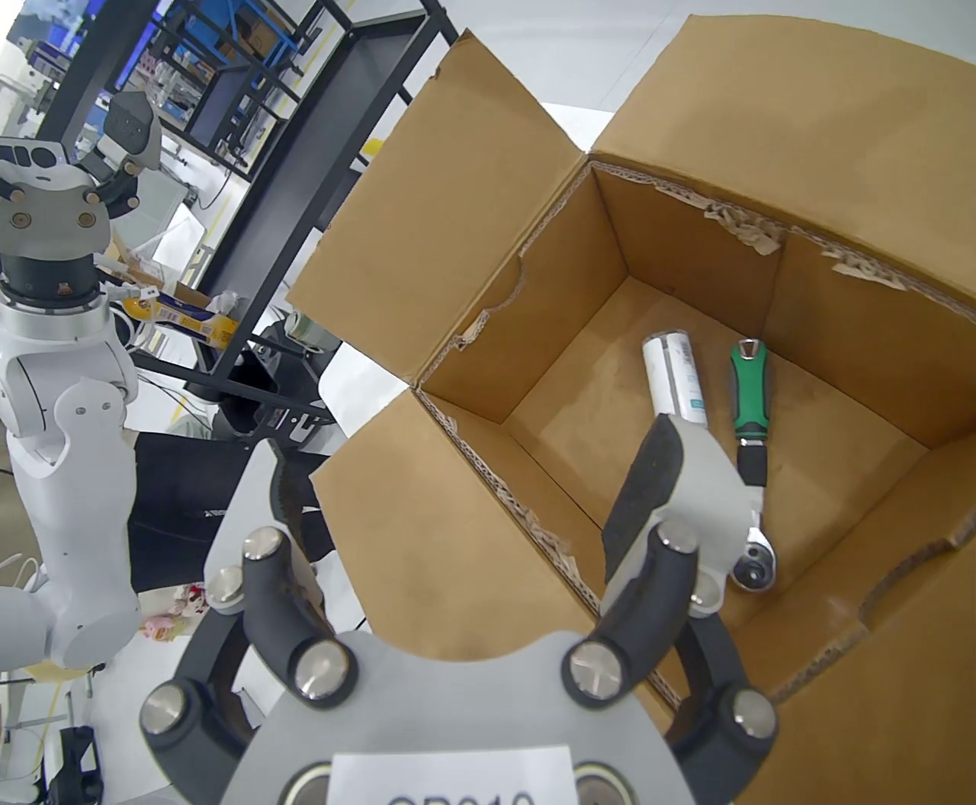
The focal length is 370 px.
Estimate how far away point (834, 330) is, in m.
0.233
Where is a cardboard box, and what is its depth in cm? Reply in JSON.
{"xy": [781, 185], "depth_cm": 19.8}
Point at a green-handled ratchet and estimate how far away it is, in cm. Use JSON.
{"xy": [753, 574], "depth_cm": 26.4}
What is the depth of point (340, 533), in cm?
28.2
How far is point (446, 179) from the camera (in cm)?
27.7
